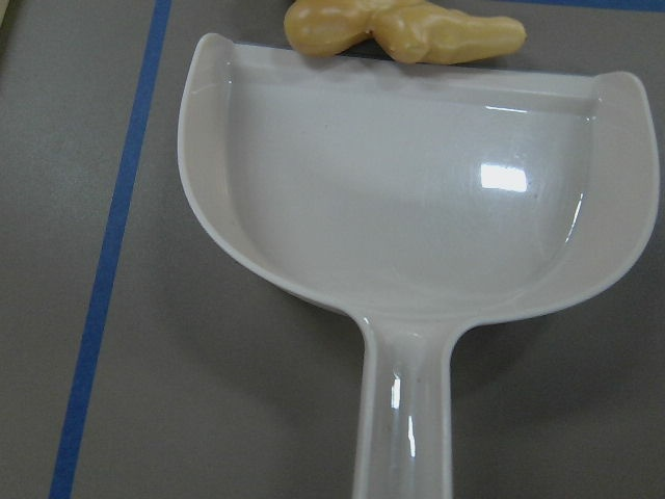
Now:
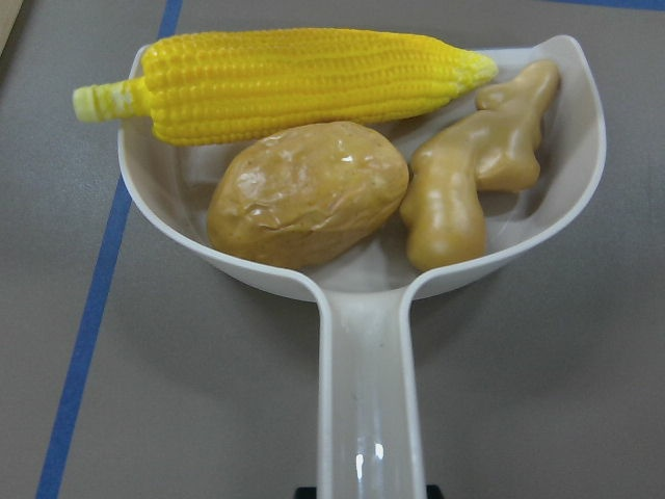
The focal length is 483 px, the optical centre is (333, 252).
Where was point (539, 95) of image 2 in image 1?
moved
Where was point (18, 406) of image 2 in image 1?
[20, 438]
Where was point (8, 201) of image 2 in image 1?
[0, 227]
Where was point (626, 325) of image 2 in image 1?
[624, 341]
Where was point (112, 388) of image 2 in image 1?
[114, 417]
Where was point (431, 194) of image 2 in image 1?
moved
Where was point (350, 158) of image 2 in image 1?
moved
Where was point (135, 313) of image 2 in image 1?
[134, 340]
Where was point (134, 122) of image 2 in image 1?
moved
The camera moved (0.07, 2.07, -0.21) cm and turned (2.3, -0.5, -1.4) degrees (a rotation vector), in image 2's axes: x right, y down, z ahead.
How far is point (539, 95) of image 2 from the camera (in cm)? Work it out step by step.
Match in image 1: it moved, so can't triangulate
Depth by eye ≈ 23.1 cm
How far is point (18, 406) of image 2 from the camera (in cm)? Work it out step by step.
Match in image 1: (20, 438)
Lens distortion: small
Without the rotation = (20, 438) rotated by (-2.3, 0.5, 1.4) degrees = (16, 452)
Parallax in y = 452 - 406 = 46 px
Pixels from centre = 452 - 252 = 200 px
Depth = (focal length × move down - pixels from centre × move ahead) / parallax = (483 × 2.07 - 200 × (-0.21)) / 46 = (999.81 - (-42)) / 46 = 1041.81 / 46 = 22.6 cm
